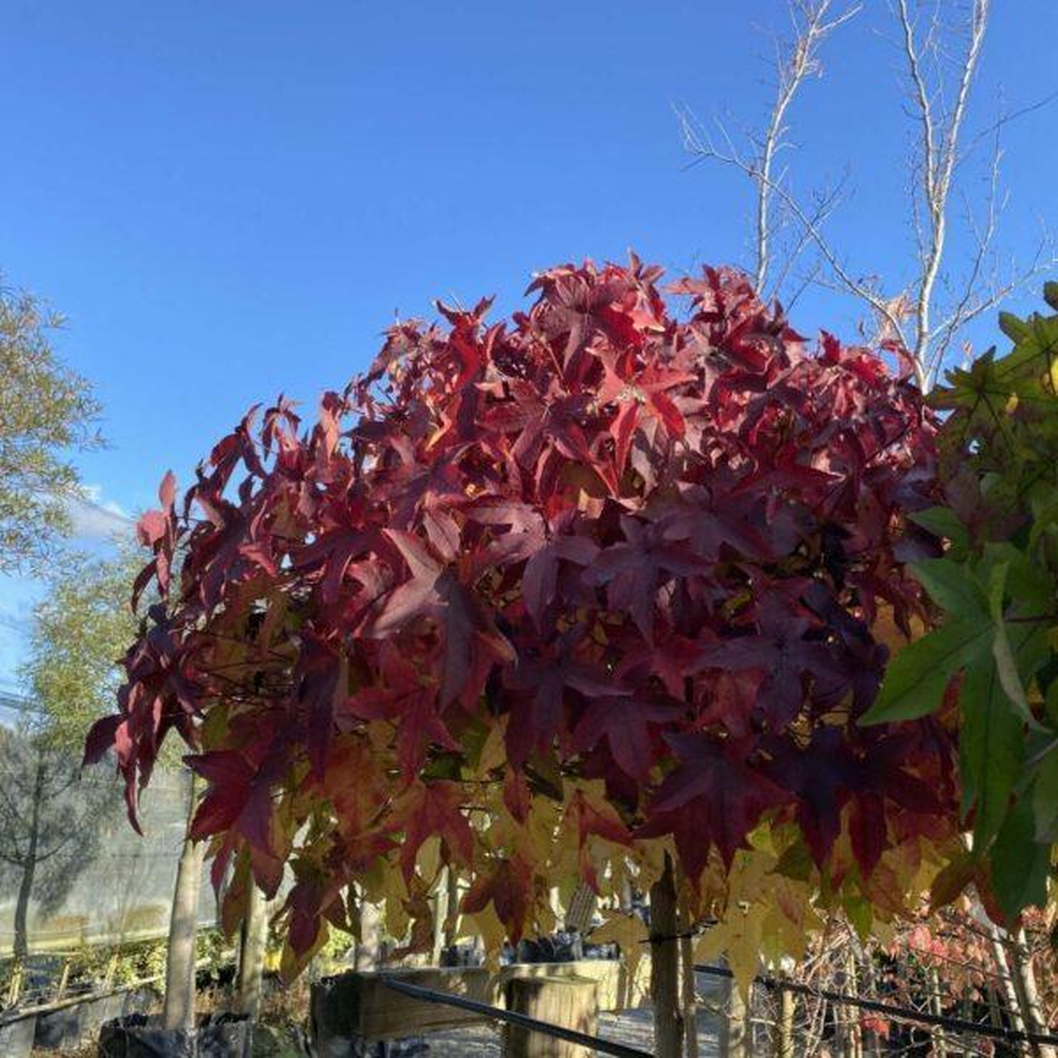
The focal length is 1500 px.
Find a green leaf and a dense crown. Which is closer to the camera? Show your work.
Green leaf: at (988, 750), depth ≈ 129.4 cm
Dense crown: at (547, 610), depth ≈ 148.6 cm
Comparison: 129.4 < 148.6
Closer to the camera: green leaf
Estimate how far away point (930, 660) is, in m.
1.29
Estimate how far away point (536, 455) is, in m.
1.58
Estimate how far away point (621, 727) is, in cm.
146.1
